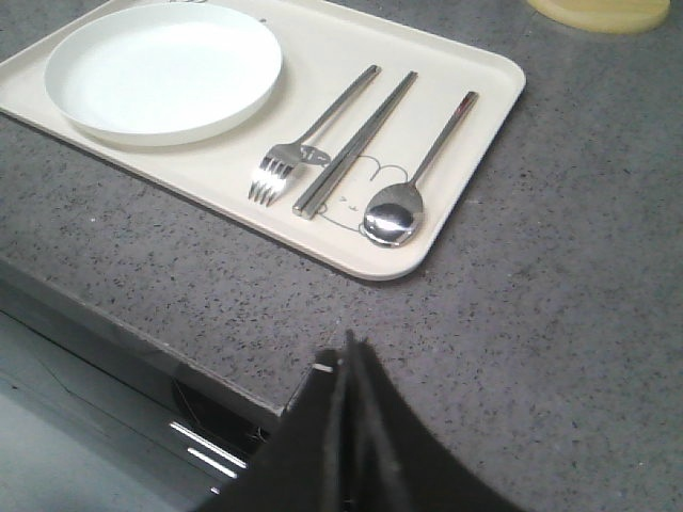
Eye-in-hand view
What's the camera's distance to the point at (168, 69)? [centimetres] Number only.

44.3

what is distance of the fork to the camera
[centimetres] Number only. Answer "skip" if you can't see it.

36.6

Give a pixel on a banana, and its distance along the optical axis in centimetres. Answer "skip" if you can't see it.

skip

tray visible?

yes

